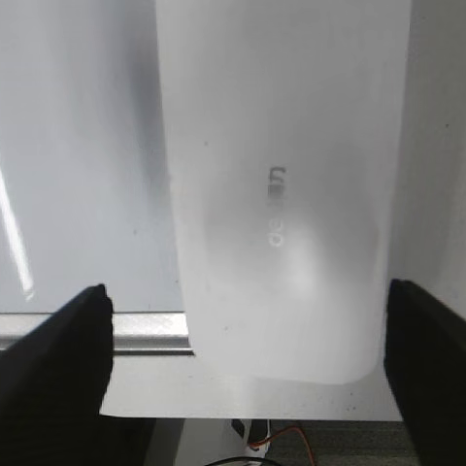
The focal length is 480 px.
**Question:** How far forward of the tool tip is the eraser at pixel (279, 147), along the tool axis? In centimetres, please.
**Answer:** 3.3

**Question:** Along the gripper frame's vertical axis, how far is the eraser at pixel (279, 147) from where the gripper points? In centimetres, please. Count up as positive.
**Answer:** 3.5

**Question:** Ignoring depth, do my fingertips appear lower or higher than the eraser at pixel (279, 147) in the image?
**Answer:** lower

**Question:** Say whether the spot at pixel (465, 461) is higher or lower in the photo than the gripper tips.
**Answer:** lower

